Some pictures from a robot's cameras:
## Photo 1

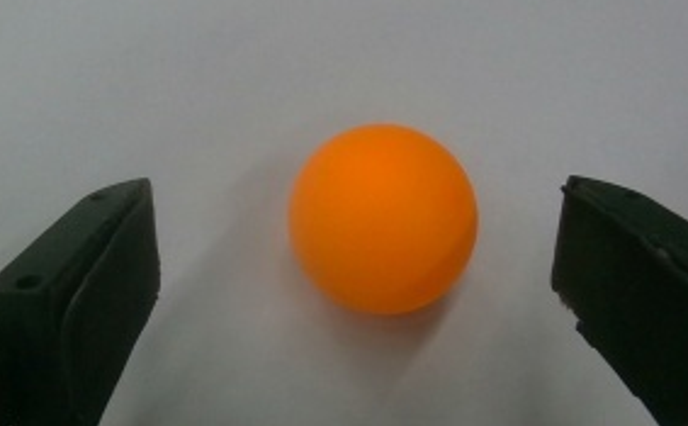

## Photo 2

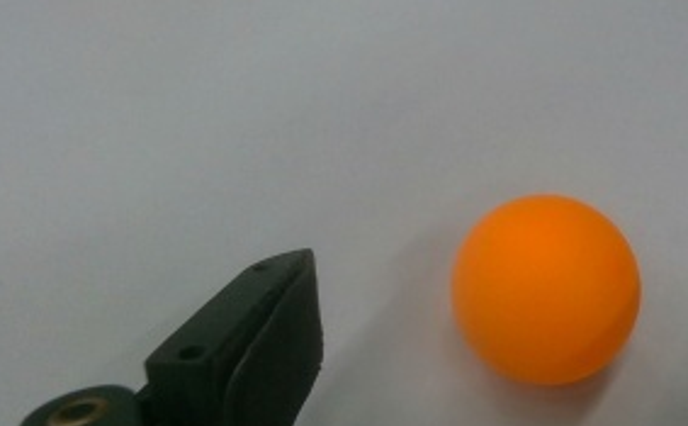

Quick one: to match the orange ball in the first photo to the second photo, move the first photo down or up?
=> down
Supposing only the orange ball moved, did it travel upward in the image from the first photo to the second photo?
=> no
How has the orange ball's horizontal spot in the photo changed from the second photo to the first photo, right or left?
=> left
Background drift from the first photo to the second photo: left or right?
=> right
